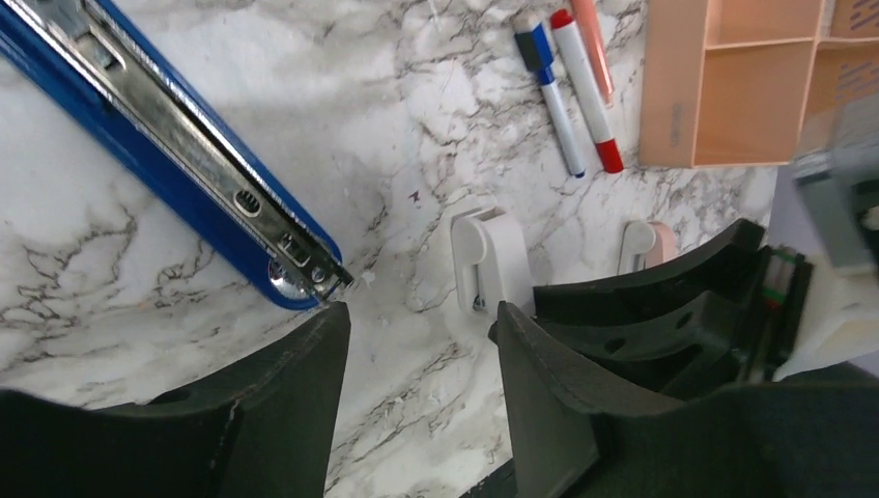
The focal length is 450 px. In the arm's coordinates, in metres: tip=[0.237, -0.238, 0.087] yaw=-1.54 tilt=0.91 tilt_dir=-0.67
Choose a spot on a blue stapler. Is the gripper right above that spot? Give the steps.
Blue stapler: at (72, 42)
Where the gripper would land: (323, 267)
Offset right in the image: about -0.079 m
Offset up in the image: about 0.079 m
Image right, in the arm's axes = (cos(yaw), sin(yaw)) = (cos(-1.54), sin(-1.54)) = (0.031, -1.000)
Image up, in the arm's axes = (-sin(yaw), cos(yaw)) = (1.000, 0.031)
Move = offset right * image right + offset up * image up = -0.079 * (0.031, -1.000) + 0.079 * (1.000, 0.031) = (0.077, 0.081) m
Goal = tip + move = (0.237, -0.238) + (0.077, 0.081) = (0.314, -0.157) m
Distance to move = sqrt(0.077^2 + 0.081^2) = 0.112 m
Lined up (within 0.02 m)? 0.112 >= 0.02, so no
